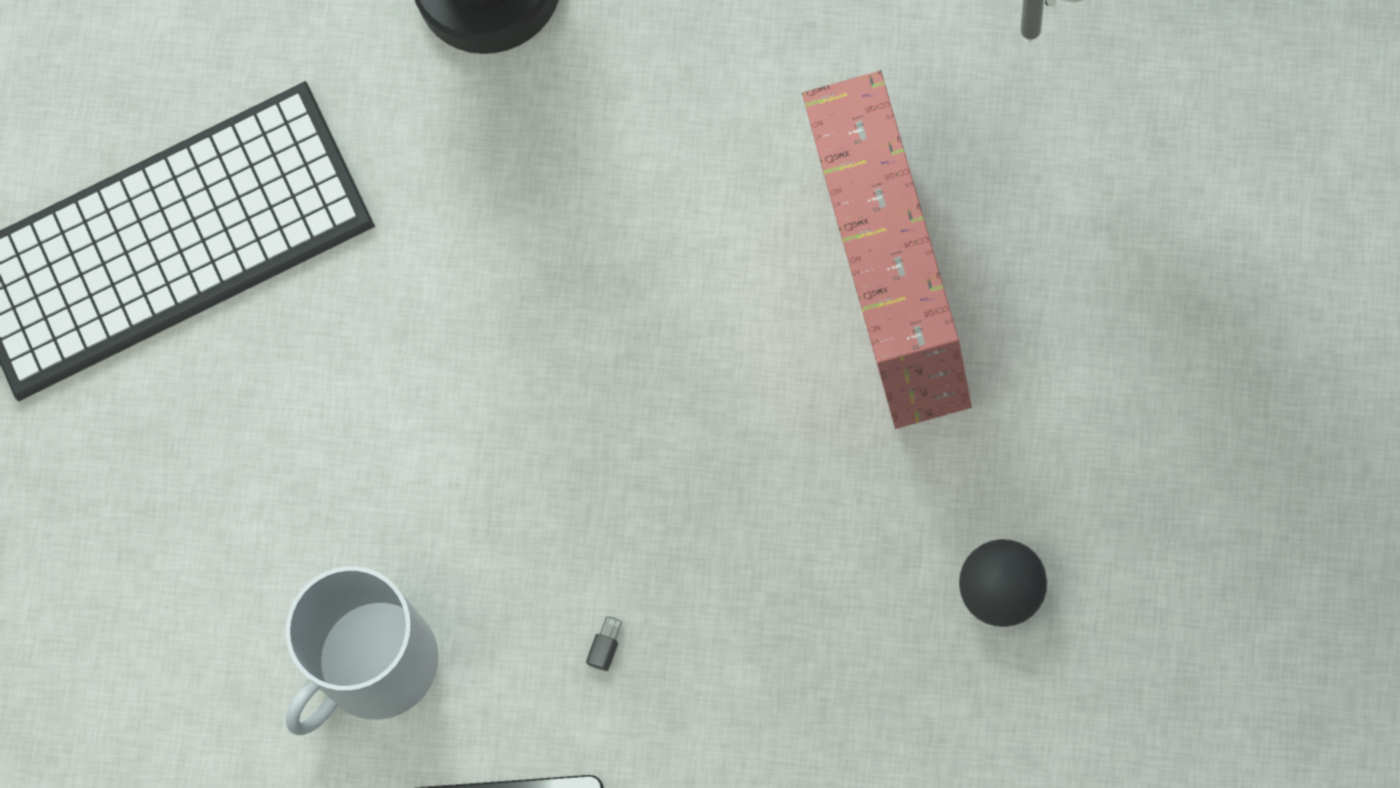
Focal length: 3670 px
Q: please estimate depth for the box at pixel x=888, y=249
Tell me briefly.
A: Around 2.56 metres.
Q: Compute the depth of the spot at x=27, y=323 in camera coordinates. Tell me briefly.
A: Roughly 2.78 metres.
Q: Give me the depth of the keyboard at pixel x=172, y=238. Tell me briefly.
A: Around 2.79 metres.
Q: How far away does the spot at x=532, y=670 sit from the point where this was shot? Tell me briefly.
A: 2.67 metres from the camera.
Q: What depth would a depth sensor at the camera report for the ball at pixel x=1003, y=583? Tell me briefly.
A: Looks like 2.59 metres.
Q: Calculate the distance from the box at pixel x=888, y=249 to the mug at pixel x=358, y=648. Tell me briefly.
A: 0.50 metres or so.
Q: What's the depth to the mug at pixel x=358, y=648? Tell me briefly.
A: 2.69 metres from the camera.
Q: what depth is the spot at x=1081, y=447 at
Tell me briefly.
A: It's roughly 2.67 metres from the lens.
